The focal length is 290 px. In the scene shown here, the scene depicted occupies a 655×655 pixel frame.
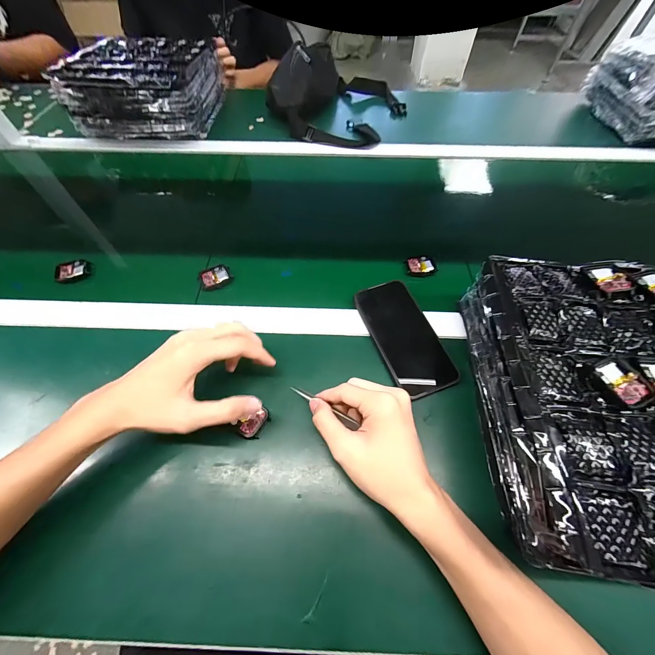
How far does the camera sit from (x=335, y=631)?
24.7 cm

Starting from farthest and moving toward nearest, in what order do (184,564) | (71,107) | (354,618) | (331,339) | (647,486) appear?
1. (71,107)
2. (331,339)
3. (184,564)
4. (354,618)
5. (647,486)

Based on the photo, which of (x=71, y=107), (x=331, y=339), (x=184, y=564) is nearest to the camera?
(x=184, y=564)

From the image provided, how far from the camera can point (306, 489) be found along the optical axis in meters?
0.300

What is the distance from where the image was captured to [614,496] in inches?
8.29

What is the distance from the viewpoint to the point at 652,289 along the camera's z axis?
1.040ft

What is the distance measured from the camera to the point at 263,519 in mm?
286

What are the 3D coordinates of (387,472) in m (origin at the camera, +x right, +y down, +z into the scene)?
(0.052, 0.126, 0.253)

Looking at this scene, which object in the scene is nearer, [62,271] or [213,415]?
[213,415]

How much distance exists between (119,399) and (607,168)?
1073 mm

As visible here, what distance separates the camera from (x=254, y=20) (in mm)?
889

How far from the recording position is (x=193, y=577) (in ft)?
0.889

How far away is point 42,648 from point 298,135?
1.437 metres

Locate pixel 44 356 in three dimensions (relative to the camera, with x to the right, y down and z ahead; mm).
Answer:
(-359, 37, 370)

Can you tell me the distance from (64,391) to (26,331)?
95 mm

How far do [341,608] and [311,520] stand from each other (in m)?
0.070

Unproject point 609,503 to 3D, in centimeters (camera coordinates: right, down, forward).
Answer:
(20.0, 12.5, 20.7)

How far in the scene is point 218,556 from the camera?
27.6 cm

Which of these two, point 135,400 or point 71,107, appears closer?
point 135,400

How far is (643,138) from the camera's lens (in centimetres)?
64.0

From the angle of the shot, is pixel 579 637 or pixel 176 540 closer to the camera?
pixel 579 637

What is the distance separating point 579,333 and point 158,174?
88.2cm

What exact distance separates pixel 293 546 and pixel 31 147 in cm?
95.1
